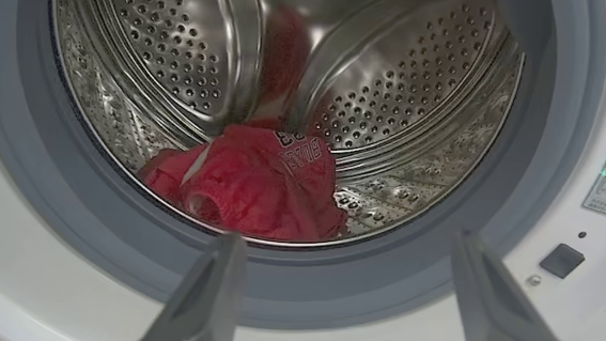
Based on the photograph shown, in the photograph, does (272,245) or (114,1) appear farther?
(114,1)

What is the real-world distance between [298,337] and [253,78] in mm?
394

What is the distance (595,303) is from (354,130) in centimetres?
43.9

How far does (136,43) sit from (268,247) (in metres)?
0.371

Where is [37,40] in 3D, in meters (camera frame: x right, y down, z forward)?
(-0.155, -0.076, 0.330)

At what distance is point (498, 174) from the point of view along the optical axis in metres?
0.339

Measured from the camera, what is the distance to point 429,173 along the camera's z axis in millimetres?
663

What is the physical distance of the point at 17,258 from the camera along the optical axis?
353mm

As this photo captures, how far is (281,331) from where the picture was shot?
381 mm

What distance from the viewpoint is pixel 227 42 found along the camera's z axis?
673 millimetres

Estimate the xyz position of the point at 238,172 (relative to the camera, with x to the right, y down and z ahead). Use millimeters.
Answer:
(-65, 3, 548)

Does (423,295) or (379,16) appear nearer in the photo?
(423,295)

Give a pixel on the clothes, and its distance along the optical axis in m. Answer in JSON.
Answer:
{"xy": [259, 184], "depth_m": 0.550}

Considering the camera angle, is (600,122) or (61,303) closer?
(600,122)

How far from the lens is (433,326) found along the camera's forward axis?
14.66 inches

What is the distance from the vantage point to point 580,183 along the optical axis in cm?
30.7

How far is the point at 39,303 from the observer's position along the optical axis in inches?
14.57

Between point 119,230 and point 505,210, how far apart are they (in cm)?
24.7
